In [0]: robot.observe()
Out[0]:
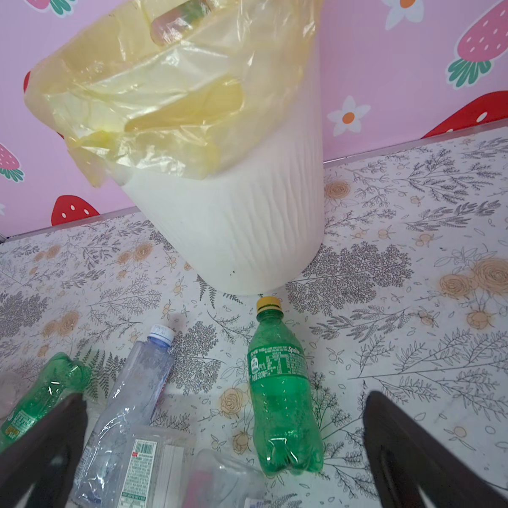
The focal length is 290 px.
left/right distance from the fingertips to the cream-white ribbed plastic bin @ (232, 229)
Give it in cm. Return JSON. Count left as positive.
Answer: {"left_cm": -1.1}
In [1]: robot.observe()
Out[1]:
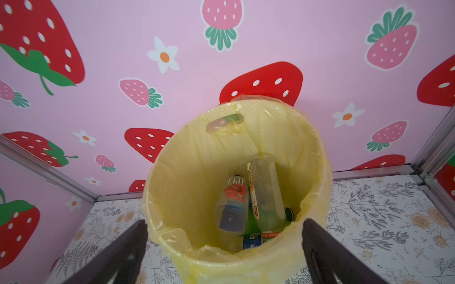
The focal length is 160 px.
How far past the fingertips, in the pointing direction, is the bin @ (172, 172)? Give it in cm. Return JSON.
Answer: {"value_cm": 18.6}
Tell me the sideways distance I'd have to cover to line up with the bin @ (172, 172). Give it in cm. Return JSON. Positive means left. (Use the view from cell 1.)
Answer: {"left_cm": 9.7}
